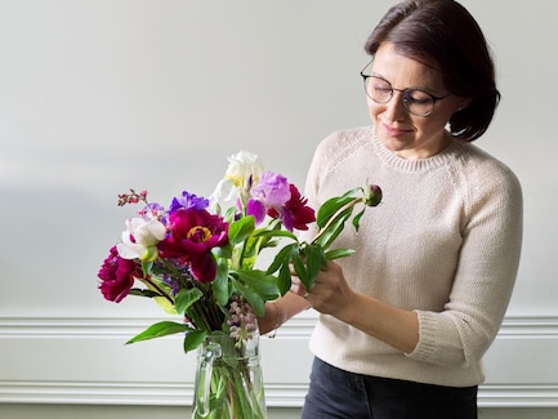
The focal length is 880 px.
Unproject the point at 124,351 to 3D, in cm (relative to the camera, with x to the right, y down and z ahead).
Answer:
(-42, 38, 240)

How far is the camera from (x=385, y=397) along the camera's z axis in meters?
1.75

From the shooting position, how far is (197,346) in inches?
49.1

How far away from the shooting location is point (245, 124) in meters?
2.33

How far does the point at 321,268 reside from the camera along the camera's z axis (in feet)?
4.63

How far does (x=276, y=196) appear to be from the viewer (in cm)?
125

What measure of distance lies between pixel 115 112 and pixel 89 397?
78cm

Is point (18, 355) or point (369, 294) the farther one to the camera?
point (18, 355)

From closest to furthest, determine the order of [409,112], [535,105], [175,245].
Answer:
[175,245], [409,112], [535,105]

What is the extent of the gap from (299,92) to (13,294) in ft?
3.15

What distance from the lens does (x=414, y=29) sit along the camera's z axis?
1.67 m

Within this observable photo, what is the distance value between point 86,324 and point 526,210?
1.21m

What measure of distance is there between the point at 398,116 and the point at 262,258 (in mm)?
791

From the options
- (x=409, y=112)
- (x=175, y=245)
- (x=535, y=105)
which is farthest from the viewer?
(x=535, y=105)

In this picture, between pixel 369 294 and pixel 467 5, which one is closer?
pixel 369 294

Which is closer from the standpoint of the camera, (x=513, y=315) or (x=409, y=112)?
(x=409, y=112)

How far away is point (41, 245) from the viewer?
95.6 inches

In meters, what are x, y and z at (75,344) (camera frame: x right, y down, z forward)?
(-0.55, 0.37, 2.41)

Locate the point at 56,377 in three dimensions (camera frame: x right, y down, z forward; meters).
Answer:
(-0.61, 0.46, 2.42)

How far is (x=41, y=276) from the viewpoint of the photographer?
2.43 metres

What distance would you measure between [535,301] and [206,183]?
916 millimetres

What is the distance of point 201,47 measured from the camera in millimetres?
2327

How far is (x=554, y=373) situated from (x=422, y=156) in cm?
79
